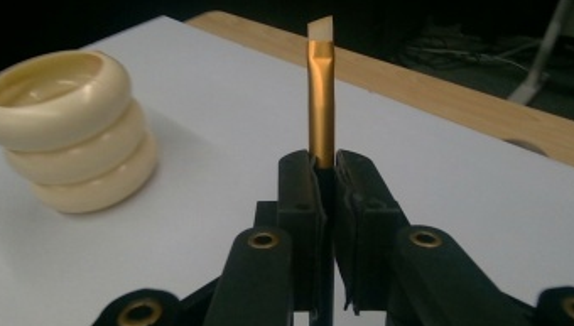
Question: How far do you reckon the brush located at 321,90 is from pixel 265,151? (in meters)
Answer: approx. 0.242 m

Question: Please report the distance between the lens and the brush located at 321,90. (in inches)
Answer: approx. 3.8 in

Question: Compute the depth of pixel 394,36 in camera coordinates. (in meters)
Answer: approx. 1.660 m

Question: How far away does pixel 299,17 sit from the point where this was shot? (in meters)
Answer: approx. 1.640 m

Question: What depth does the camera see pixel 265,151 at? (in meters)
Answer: approx. 0.338 m

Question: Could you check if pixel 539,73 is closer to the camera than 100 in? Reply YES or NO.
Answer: YES

